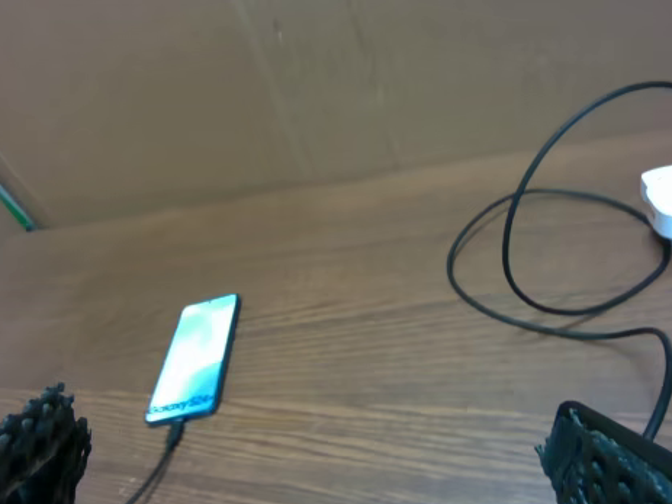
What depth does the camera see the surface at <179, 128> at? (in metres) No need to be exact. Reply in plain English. Measured from the camera, the surface at <179, 128> is 0.72m away.
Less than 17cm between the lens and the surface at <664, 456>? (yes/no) Yes
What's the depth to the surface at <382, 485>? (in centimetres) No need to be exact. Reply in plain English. The estimated depth of the surface at <382, 485> from the camera is 33cm.
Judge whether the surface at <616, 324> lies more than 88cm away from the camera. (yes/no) No
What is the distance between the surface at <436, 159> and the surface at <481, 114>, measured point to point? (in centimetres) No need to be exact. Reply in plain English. A straight line from the surface at <436, 159> to the surface at <481, 114> would be 8cm long.
